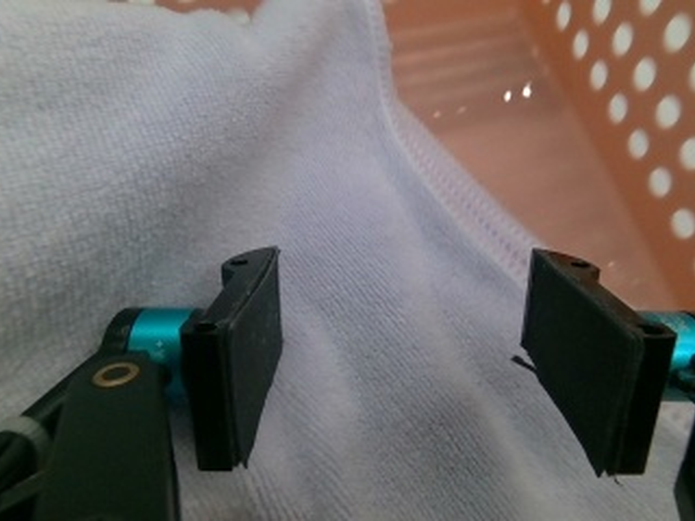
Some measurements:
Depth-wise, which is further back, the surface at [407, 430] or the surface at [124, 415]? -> The surface at [407, 430]
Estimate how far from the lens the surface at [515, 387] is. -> 0.131 metres
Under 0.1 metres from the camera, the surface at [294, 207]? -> No
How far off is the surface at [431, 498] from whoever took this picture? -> 0.114 metres
